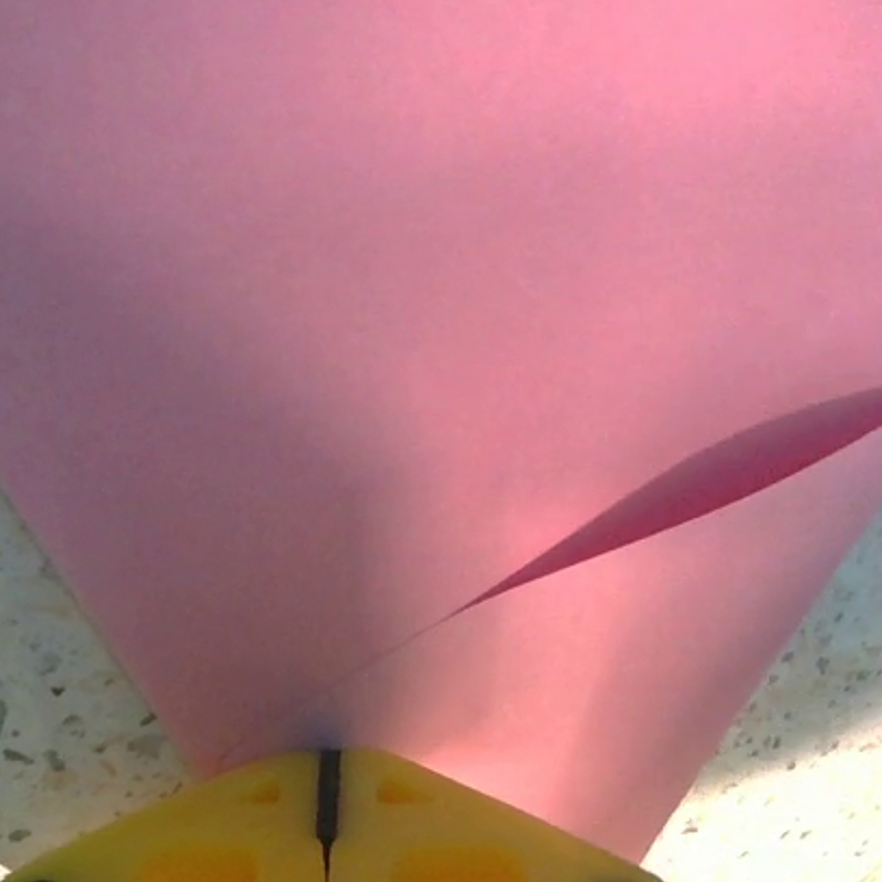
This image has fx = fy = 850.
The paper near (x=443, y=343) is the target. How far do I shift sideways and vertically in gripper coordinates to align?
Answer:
1.0 centimetres to the right and 4.9 centimetres up
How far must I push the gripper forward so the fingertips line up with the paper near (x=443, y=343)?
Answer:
0.6 centimetres
